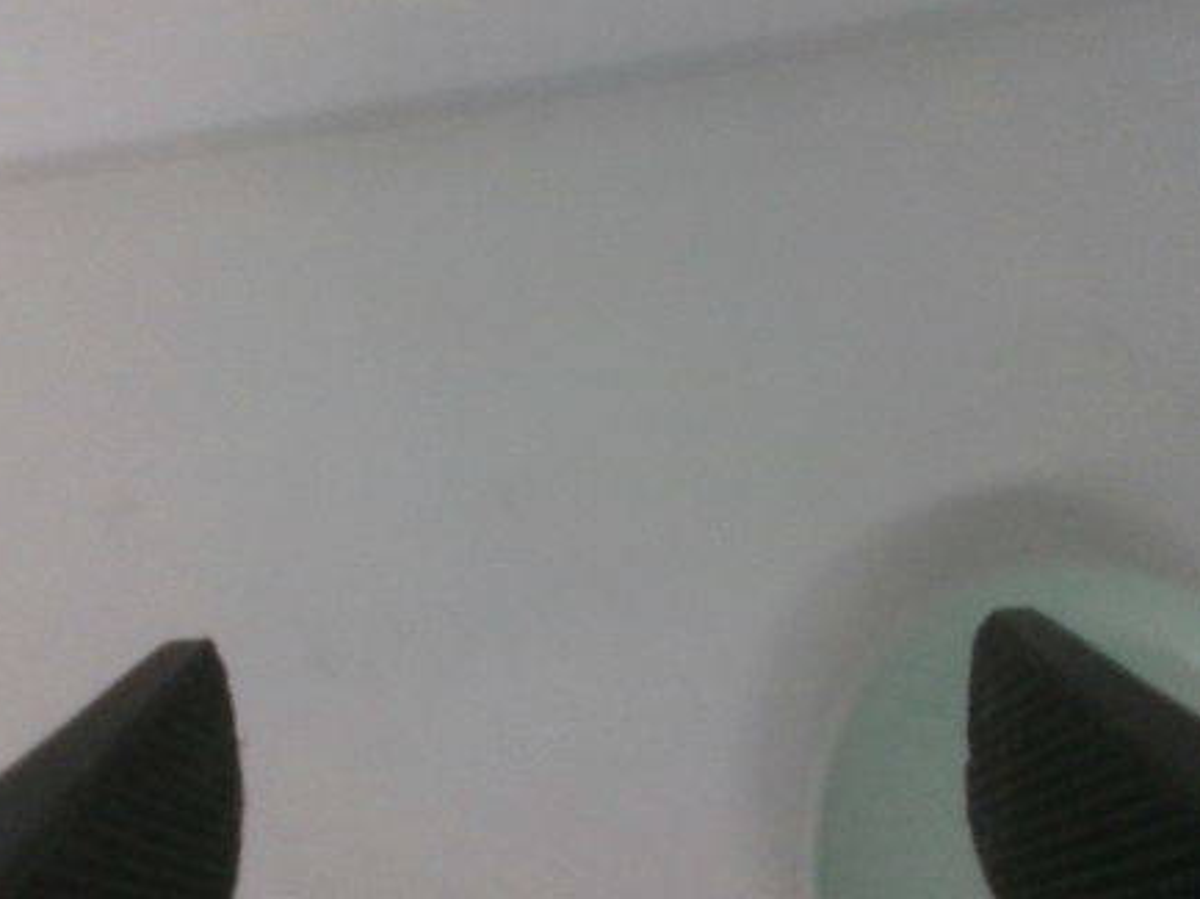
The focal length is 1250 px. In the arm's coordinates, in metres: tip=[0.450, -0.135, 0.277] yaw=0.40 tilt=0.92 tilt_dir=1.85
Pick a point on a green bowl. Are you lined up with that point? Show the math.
Green bowl: pixel (900, 762)
Going straight down, the gripper lands: below the image
Error right in the image ~ 0.121 m
Error up in the image ~ 0.054 m
Image right, in the arm's axes = (cos(yaw), sin(yaw)) = (cos(0.40), sin(0.40)) = (0.921, 0.389)
Image up, in the arm's axes = (-sin(yaw), cos(yaw)) = (-0.389, 0.921)
Move = error right * image right + error up * image up = 0.121 * (0.921, 0.389) + 0.054 * (-0.389, 0.921) = (0.090, 0.097) m
Goal = tip + move = (0.450, -0.135) + (0.090, 0.097) = (0.540, -0.038) m
Distance to move = sqrt(0.090**2 + 0.097**2) = 0.132 m
Lined up (within 0.02 m)? 0.132 >= 0.02, so no
